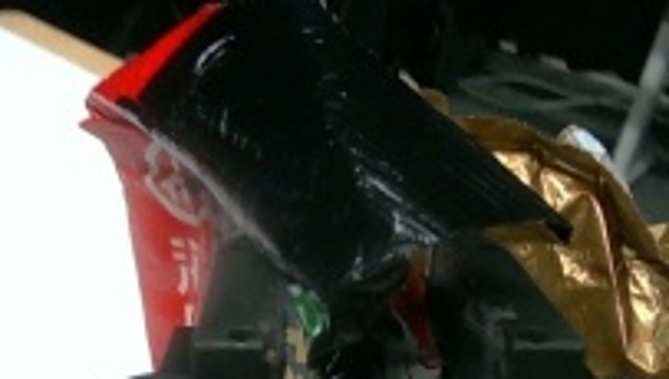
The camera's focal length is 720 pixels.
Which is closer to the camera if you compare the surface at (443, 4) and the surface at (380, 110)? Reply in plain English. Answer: Between the surface at (380, 110) and the surface at (443, 4), the nearer to the camera turns out to be the surface at (380, 110).
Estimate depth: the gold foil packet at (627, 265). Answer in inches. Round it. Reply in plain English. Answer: The camera sees the gold foil packet at (627, 265) at a depth of 6 inches.
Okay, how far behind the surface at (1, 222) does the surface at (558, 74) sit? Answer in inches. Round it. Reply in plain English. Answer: Relative to the camera, the surface at (558, 74) is deeper than the surface at (1, 222) by 70 inches.
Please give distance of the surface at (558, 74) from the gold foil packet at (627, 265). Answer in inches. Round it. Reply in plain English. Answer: The surface at (558, 74) and the gold foil packet at (627, 265) sit about 84 inches from each other.
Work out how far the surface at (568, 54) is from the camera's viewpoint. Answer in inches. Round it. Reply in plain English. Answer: The surface at (568, 54) has a depth from the camera of 87 inches.
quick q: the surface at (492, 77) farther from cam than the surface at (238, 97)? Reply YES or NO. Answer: YES.
